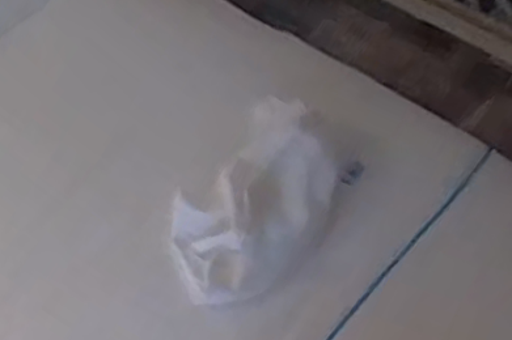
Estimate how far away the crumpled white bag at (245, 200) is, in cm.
103.0
